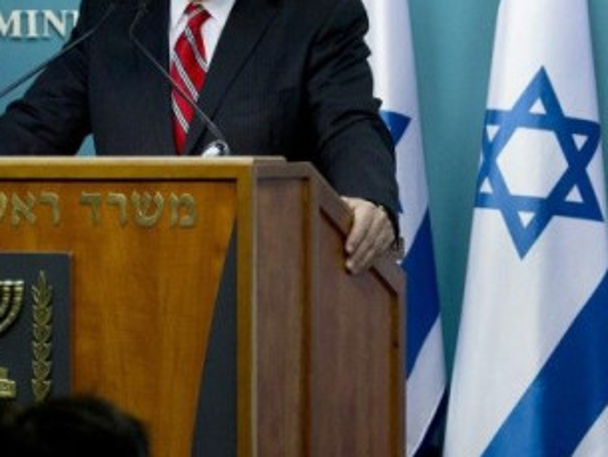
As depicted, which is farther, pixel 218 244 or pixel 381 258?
pixel 381 258

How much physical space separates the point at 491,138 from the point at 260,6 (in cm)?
286

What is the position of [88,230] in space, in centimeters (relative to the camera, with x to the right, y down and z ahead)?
(-29, 0, 558)

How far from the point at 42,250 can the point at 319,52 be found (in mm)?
1765

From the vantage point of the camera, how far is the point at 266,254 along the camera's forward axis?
18.1 feet

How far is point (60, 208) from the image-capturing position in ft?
18.4

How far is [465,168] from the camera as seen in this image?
10670 millimetres

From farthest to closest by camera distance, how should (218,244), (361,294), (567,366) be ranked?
1. (567,366)
2. (361,294)
3. (218,244)

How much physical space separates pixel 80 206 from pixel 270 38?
1.70 metres

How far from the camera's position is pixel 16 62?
1085 cm

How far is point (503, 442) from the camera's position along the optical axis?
33.0ft

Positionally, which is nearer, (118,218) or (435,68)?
(118,218)

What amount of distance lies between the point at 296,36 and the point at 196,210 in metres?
1.83

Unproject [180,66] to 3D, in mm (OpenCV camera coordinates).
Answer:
(-220, -287, 7284)

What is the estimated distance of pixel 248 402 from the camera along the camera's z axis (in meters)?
5.40

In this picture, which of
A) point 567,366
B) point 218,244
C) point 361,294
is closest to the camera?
point 218,244

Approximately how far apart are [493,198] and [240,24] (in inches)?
115

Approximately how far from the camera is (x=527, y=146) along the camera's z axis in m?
10.1

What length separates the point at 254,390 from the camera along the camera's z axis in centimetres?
541

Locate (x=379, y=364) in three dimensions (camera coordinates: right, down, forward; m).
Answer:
(0.13, 0.23, 6.89)

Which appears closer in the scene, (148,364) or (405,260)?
(148,364)

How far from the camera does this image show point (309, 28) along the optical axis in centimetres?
730

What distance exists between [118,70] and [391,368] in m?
0.74
